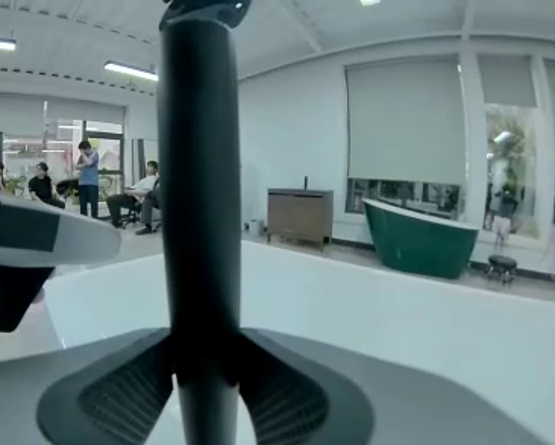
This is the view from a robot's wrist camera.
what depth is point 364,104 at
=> approximately 2.97 meters
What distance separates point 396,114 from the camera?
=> approximately 2.83 meters
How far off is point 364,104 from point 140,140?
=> approximately 4.25 meters
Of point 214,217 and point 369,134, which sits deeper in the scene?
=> point 369,134
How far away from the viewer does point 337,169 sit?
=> approximately 3.25 meters
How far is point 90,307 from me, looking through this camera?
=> approximately 0.34 meters
